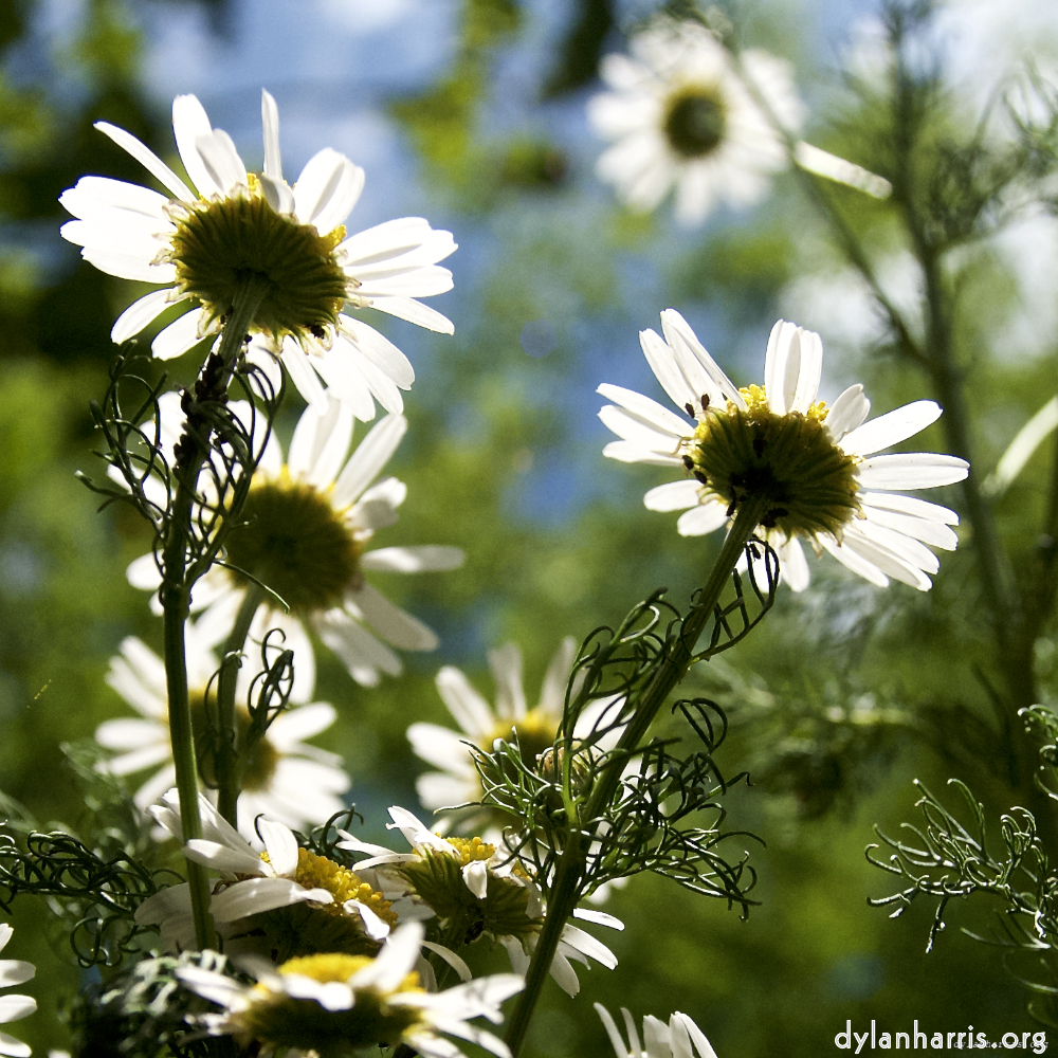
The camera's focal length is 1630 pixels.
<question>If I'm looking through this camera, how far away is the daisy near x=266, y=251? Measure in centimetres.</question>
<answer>Roughly 15.3 cm from the viewpoint.</answer>
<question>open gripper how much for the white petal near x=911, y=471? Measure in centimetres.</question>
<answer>Looks like 0.4 cm.</answer>
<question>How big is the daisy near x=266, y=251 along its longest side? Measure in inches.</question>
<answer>I'd guess 1.5 in.</answer>
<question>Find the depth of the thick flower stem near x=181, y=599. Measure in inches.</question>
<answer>Estimated at 5.5 in.</answer>
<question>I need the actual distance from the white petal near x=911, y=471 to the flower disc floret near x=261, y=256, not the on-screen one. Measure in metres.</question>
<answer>That's roughly 0.066 m.</answer>
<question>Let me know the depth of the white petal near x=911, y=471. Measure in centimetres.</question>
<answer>About 15.9 cm from the camera.</answer>
